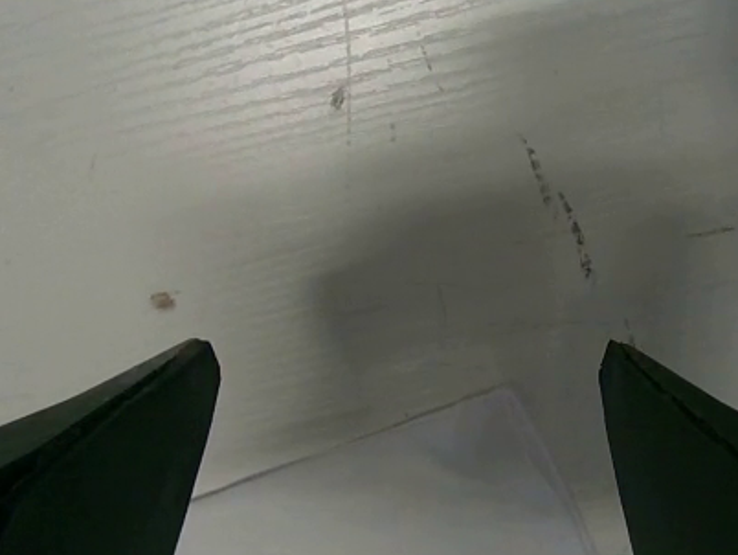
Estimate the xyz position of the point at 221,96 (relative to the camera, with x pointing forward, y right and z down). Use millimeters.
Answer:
(178, -35, -44)

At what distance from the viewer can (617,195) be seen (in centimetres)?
16.9

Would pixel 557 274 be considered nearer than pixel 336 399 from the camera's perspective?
Yes

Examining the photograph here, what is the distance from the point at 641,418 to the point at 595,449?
7.7 centimetres

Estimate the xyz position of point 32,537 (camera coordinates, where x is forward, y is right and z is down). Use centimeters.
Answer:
(8.7, -3.9, 3.0)

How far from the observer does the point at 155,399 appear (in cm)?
12.2

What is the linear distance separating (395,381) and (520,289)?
4.2 centimetres

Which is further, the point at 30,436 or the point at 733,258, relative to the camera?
the point at 733,258

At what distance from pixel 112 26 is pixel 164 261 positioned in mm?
59

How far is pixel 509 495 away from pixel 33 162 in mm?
155

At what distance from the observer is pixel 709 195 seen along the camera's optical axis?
165mm

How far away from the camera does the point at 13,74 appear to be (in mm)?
185

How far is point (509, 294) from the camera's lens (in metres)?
0.182

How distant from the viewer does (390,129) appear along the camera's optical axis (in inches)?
6.84

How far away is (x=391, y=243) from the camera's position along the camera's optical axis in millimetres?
183

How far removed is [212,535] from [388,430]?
0.219 feet

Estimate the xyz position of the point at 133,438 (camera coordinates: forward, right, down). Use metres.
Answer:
(0.114, -0.036, 0.025)

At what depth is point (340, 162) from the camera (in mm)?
179

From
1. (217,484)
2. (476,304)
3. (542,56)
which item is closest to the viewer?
(542,56)

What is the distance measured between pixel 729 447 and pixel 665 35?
10.5cm

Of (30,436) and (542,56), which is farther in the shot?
(542,56)

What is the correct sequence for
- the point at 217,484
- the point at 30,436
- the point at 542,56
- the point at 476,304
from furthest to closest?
the point at 217,484, the point at 476,304, the point at 542,56, the point at 30,436

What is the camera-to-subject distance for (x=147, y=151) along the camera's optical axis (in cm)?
18.6
